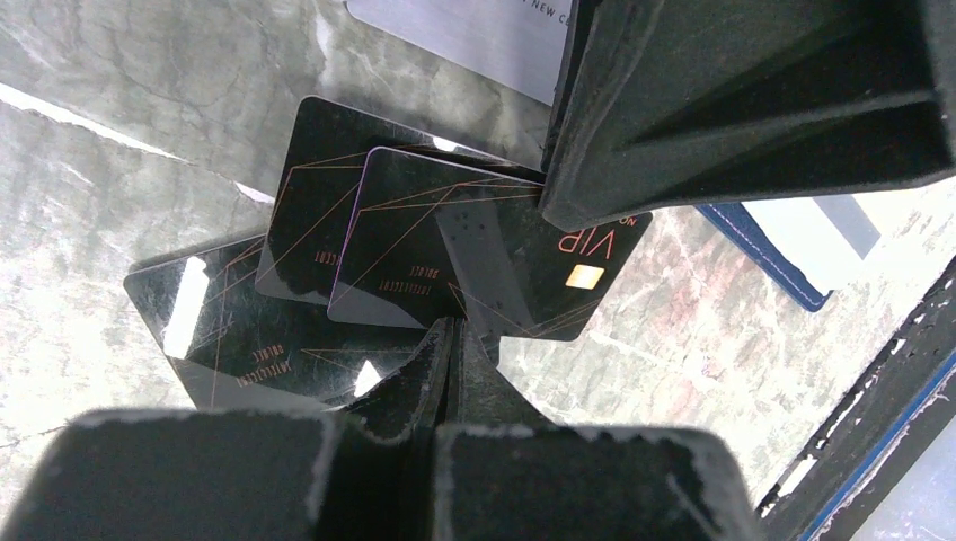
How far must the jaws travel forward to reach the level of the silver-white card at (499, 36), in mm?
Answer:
46 mm
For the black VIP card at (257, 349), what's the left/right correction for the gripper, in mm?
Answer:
left: 54 mm
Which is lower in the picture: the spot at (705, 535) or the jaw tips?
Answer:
the spot at (705, 535)
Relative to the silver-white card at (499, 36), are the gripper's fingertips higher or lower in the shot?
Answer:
lower
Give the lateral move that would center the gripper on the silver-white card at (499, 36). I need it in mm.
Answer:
right: 12 mm
